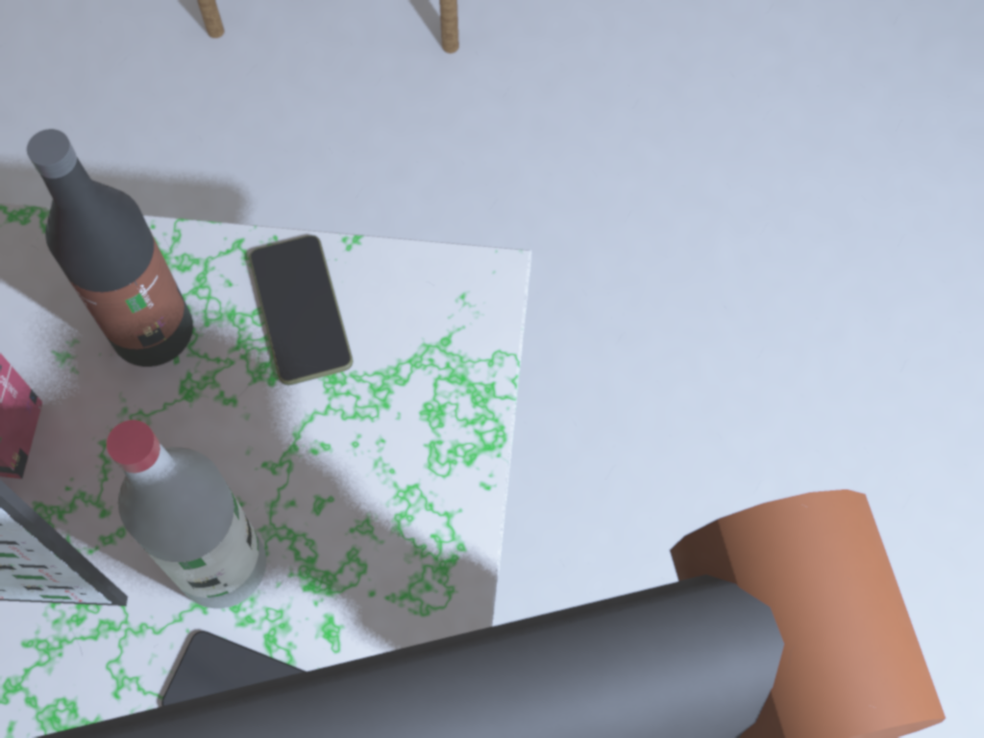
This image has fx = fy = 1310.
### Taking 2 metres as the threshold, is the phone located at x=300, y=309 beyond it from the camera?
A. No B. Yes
A

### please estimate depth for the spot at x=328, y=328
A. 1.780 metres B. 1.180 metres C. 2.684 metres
B

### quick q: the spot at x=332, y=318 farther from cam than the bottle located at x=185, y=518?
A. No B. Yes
B

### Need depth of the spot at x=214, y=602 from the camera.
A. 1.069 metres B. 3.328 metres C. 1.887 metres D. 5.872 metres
A

